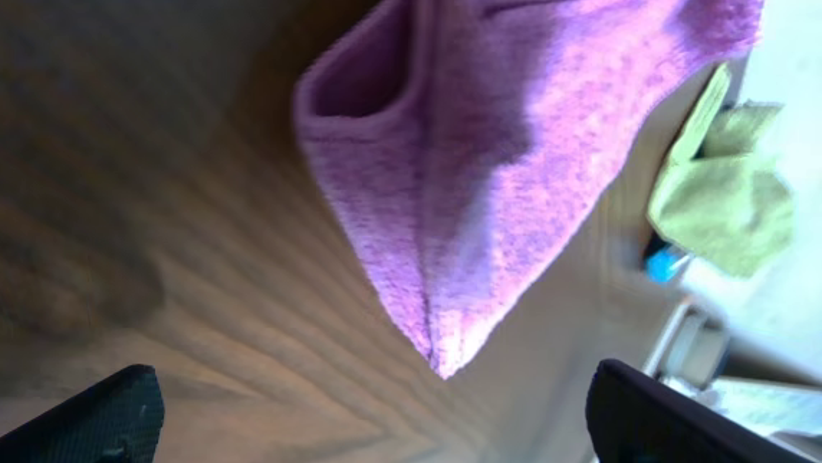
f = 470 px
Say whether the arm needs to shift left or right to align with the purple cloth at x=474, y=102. Right.
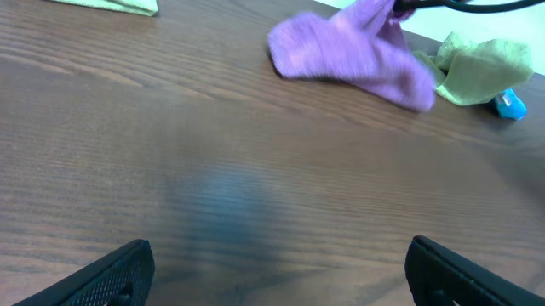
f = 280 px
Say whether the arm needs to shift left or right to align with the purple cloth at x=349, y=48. Right.
